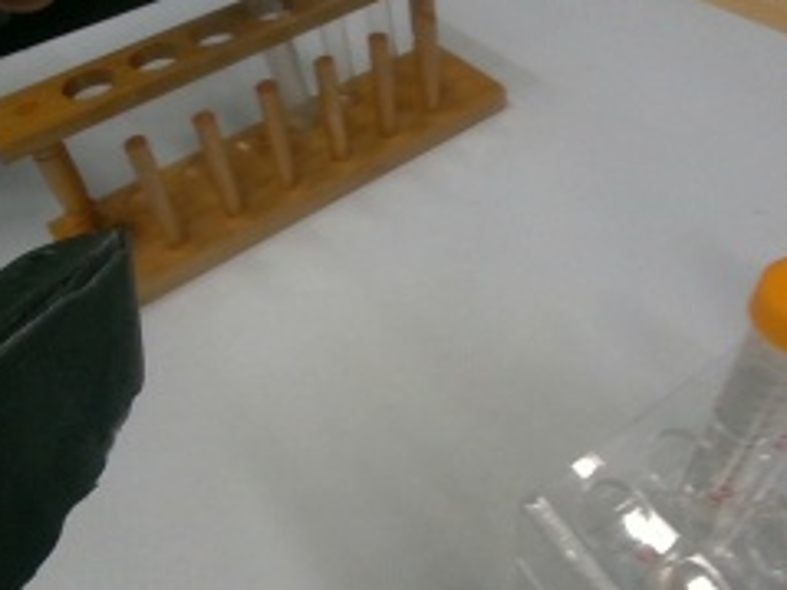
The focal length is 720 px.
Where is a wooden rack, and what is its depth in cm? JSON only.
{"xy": [209, 202], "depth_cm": 34.8}
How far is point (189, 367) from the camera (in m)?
0.30
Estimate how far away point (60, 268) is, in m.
0.07
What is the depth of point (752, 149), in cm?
36.9
